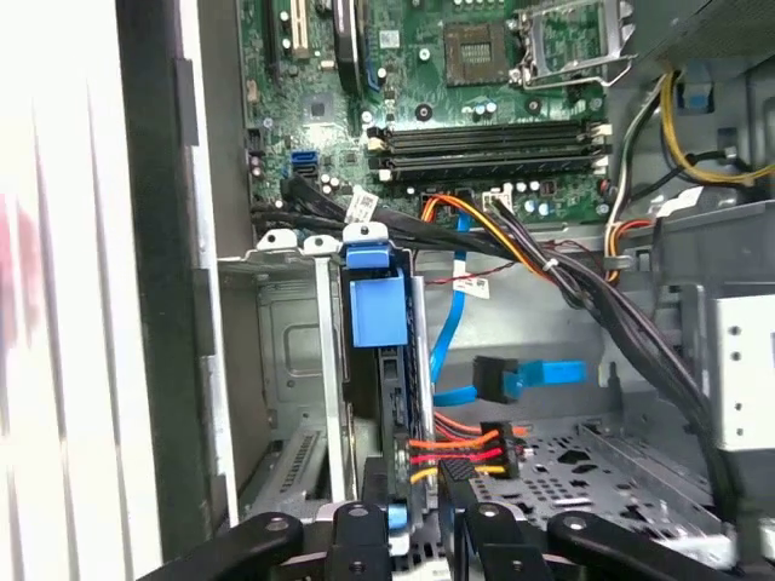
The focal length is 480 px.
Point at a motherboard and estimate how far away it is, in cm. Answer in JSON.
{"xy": [400, 99], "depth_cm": 32.4}
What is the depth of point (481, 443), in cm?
19.9
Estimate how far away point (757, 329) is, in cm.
18.5
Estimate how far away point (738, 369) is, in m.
0.186
